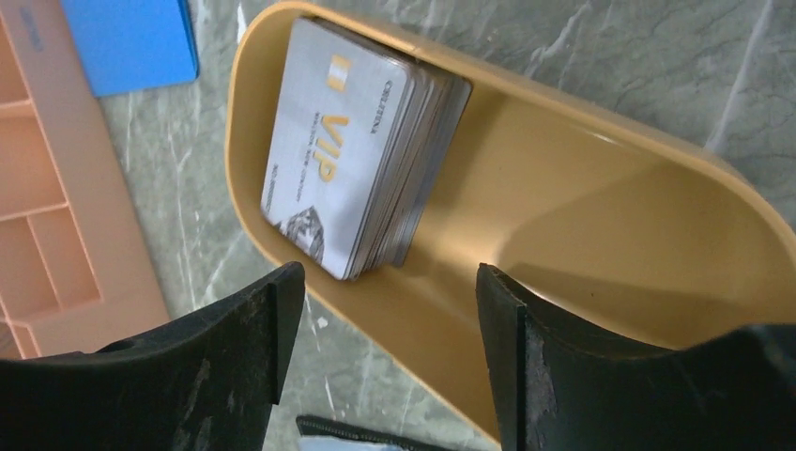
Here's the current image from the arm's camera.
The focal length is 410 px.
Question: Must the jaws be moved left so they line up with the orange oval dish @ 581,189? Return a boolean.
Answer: False

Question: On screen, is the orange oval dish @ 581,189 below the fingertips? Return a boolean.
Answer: False

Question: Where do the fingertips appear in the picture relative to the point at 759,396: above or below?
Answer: Above

